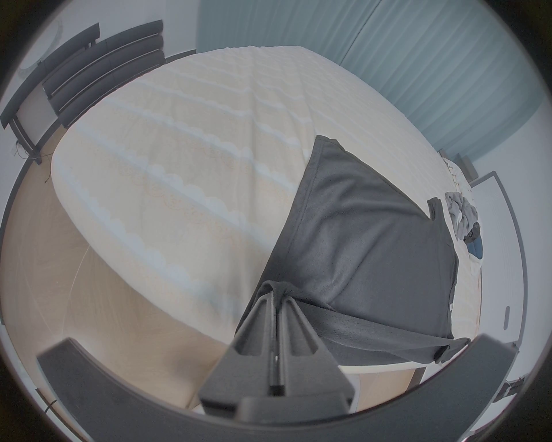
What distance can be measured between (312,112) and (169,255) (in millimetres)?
353

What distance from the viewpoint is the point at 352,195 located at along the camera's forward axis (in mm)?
206

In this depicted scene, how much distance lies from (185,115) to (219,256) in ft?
0.72

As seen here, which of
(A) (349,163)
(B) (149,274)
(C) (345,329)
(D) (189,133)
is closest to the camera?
(B) (149,274)

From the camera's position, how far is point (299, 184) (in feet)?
0.63

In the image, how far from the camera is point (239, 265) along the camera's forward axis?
14.0cm

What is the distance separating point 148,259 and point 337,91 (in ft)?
2.08

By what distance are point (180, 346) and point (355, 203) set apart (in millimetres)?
276

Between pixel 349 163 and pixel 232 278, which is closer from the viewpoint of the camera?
pixel 232 278

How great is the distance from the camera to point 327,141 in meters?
0.23

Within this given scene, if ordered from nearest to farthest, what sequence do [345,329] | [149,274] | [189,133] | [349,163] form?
[149,274], [345,329], [189,133], [349,163]

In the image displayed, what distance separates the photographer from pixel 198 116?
0.608 feet

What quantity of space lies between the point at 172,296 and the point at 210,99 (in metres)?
0.30

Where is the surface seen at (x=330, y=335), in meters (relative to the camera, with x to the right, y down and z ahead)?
(0.061, 0.126, 0.134)

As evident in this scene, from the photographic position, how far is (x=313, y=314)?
0.435ft

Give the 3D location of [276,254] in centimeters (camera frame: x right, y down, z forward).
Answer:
(0.1, 3.4, 15.1)

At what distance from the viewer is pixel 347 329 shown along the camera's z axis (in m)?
0.14

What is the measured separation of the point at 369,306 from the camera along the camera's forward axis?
0.521ft

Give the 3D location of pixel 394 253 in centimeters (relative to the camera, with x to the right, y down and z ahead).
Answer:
(19.3, 5.3, 19.9)

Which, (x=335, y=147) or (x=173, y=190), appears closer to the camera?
(x=173, y=190)

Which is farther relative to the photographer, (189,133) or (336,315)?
(189,133)

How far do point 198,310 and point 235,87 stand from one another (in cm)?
38.0

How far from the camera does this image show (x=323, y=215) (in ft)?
0.59
